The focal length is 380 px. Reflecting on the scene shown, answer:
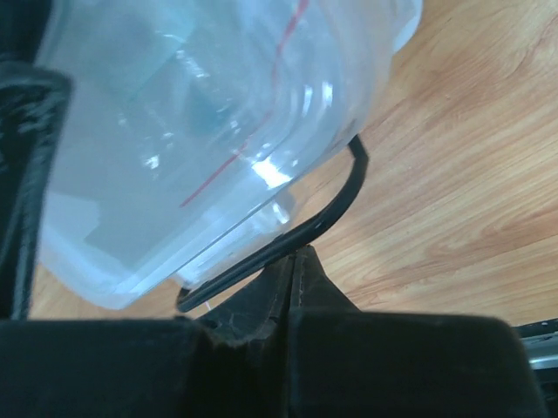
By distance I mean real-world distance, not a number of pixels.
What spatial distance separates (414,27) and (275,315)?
0.501 feet

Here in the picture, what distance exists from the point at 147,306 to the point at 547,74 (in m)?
0.45

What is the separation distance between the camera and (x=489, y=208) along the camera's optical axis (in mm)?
202

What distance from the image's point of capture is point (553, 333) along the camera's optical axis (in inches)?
9.82

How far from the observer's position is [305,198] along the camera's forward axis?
25.9cm

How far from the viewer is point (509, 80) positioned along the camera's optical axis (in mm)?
165

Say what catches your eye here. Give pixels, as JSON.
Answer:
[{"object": "black clip", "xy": [324, 217]}]

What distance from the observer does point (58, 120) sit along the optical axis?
3.36 inches

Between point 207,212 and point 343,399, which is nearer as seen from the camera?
point 343,399

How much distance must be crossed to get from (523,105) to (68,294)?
591 millimetres

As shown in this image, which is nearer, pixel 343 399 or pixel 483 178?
pixel 343 399

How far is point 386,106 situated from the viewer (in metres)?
0.20

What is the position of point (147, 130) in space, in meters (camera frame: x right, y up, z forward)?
(-0.041, 0.025, 0.120)

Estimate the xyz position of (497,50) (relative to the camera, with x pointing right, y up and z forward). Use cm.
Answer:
(9.9, 7.2, 16.1)

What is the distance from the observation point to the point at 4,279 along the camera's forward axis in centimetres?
9.9

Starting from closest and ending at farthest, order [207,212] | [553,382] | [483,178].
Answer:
1. [207,212]
2. [483,178]
3. [553,382]

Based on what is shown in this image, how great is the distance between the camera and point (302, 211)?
265 millimetres

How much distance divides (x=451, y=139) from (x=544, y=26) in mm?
63
